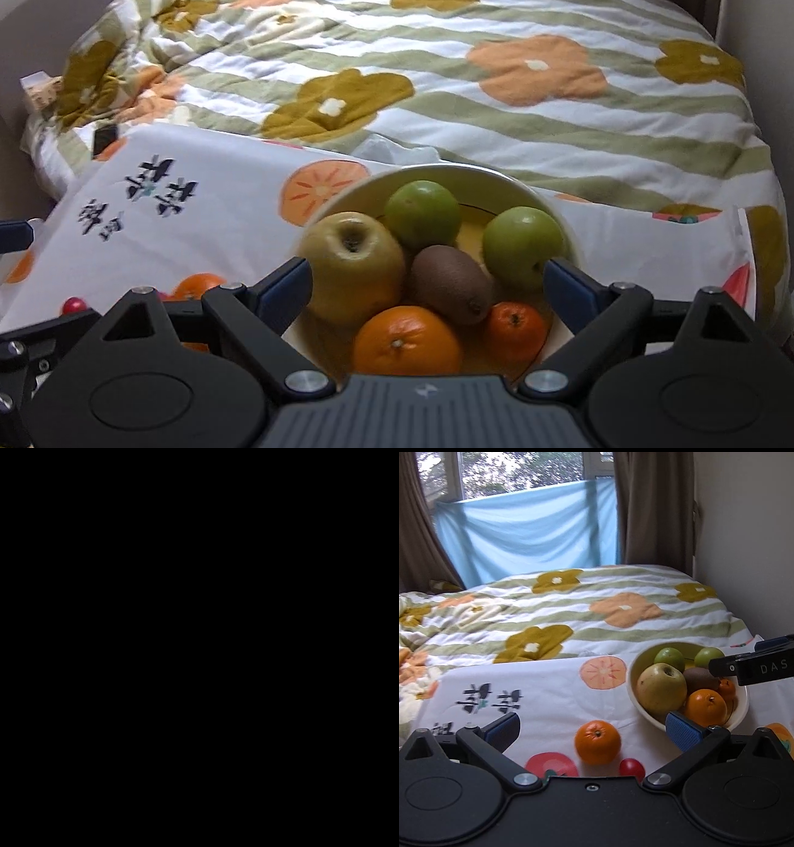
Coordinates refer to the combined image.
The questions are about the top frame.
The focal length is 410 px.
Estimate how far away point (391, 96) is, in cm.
77.0
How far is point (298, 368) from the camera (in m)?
0.062
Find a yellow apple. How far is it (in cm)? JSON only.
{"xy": [354, 263], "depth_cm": 23.1}
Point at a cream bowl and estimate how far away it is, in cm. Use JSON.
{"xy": [478, 193], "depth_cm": 31.6}
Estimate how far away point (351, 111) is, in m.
0.775
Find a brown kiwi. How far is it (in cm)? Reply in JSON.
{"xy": [449, 285], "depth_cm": 22.7}
